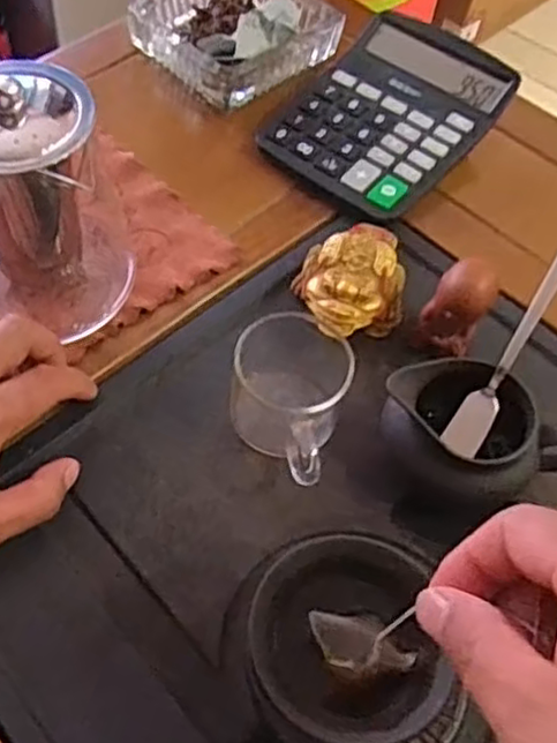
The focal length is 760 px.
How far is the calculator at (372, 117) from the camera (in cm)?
51.5
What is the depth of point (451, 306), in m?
0.404
